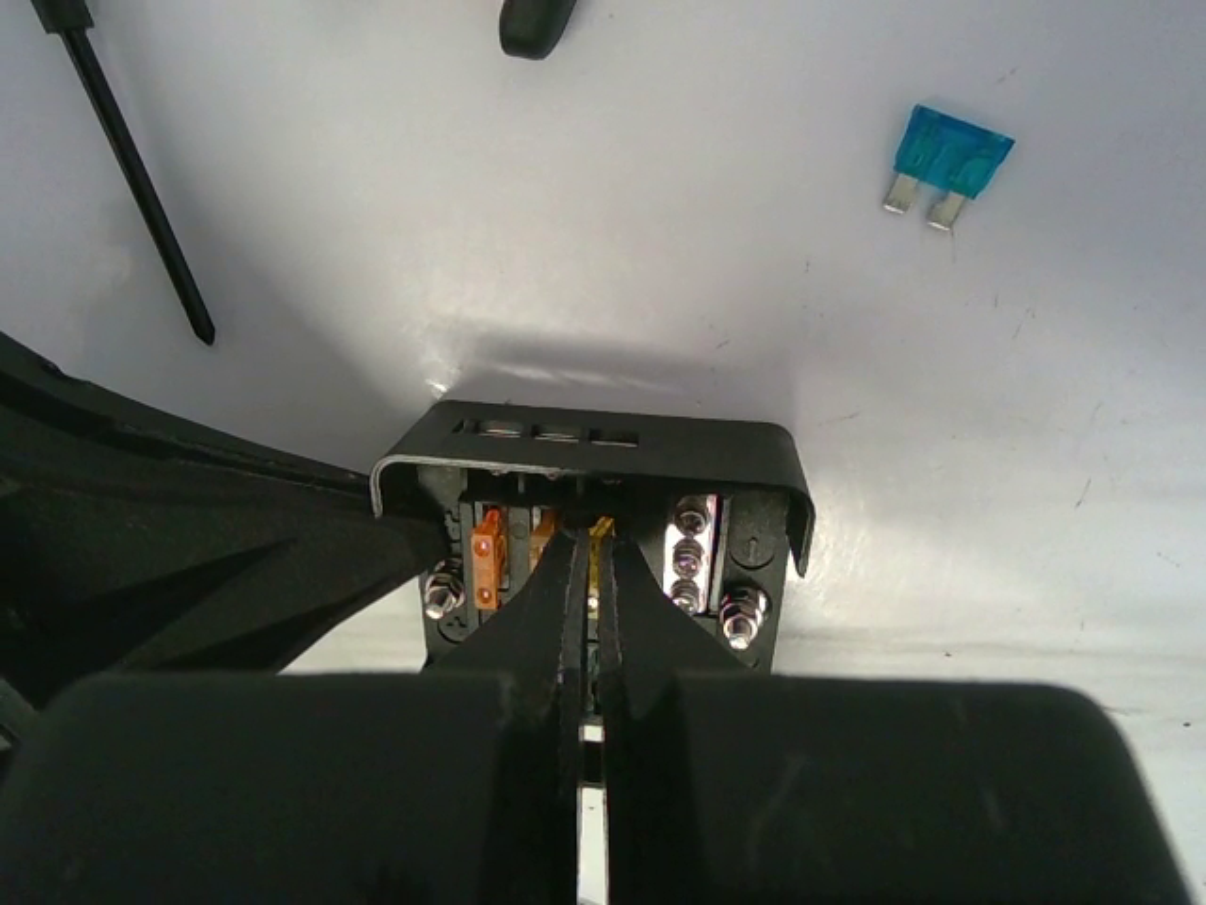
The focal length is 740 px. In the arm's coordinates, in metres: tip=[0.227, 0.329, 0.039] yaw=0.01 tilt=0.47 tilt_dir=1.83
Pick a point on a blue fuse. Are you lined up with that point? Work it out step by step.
Blue fuse: pixel (952, 155)
Spot straight below the gripper: (602, 477)
Offset right in the picture ≈ 0.068 m
Offset up in the picture ≈ 0.072 m
Picture right, in the arm's axes = (cos(yaw), sin(yaw)) = (cos(0.01), sin(0.01)) = (1.000, 0.010)
Picture up, in the arm's axes = (-sin(yaw), cos(yaw)) = (-0.010, 1.000)
Move = offset right · picture right + offset up · picture up = 0.068 · (1.000, 0.010) + 0.072 · (-0.010, 1.000) = (0.067, 0.073) m
New position = tip + move = (0.227, 0.329) + (0.067, 0.073) = (0.294, 0.402) m
Distance to move = √(0.067² + 0.073²) = 0.099 m
Lined up (within 0.02 m)? 0.099 ≥ 0.02, so no
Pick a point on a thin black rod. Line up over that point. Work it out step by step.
Thin black rod: pixel (78, 42)
Spot straight below the gripper: (602, 477)
Offset right in the picture ≈ -0.100 m
Offset up in the picture ≈ 0.093 m
Picture right, in the arm's axes = (cos(yaw), sin(yaw)) = (cos(0.01), sin(0.01)) = (1.000, 0.010)
Picture up, in the arm's axes = (-sin(yaw), cos(yaw)) = (-0.010, 1.000)
Move = offset right · picture right + offset up · picture up = -0.100 · (1.000, 0.010) + 0.093 · (-0.010, 1.000) = (-0.101, 0.092) m
New position = tip + move = (0.227, 0.329) + (-0.101, 0.092) = (0.126, 0.421) m
Distance to move = √((-0.101)² + 0.092²) = 0.137 m
Lined up already (within 0.02 m)? 0.137 ≥ 0.02, so no
